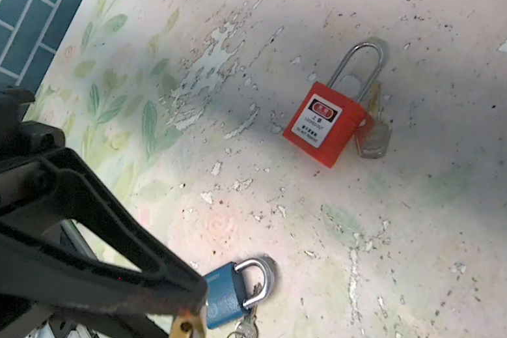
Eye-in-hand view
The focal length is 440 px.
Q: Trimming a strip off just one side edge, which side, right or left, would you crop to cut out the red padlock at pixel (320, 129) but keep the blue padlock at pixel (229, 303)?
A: right
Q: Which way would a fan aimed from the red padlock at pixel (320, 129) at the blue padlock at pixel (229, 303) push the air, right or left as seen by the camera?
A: left
